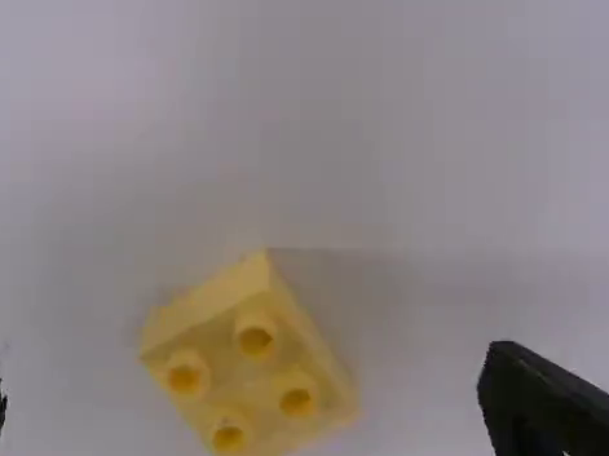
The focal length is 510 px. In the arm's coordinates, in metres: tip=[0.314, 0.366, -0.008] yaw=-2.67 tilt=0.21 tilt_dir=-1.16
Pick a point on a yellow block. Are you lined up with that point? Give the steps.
Yellow block: at (257, 372)
Spot straight below the gripper: (242, 361)
Offset right in the image ≈ 0.003 m
Offset up in the image ≈ -0.003 m
Image right, in the arm's axes = (cos(yaw), sin(yaw)) = (cos(-2.67), sin(-2.67)) = (-0.891, -0.454)
Image up, in the arm's axes = (-sin(yaw), cos(yaw)) = (0.454, -0.891)
Move = offset right × image right + offset up × image up = 0.003 × (-0.891, -0.454) + (-0.003) × (0.454, -0.891) = (-0.004, 0.001) m
Target = tip + move = (0.314, 0.366) + (-0.004, 0.001) = (0.310, 0.367) m
Distance to move = √((-0.004)² + 0.001²) = 0.004 m
Lined up (within 0.02 m)? 0.004 < 0.02, so yes
